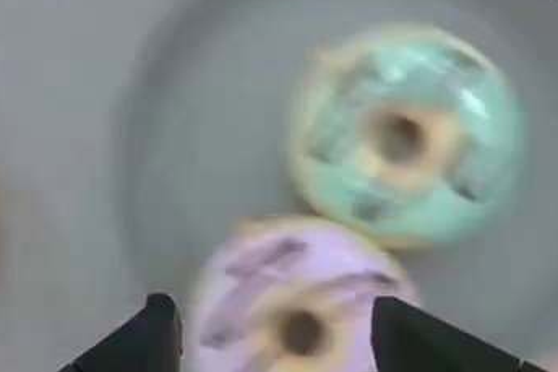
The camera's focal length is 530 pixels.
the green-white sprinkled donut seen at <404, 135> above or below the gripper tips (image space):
above
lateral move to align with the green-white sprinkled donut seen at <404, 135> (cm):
right by 5
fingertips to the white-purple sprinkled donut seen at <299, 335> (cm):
8
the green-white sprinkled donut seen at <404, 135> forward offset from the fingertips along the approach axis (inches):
4
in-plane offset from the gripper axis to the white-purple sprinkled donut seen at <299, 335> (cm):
right by 1, down by 5
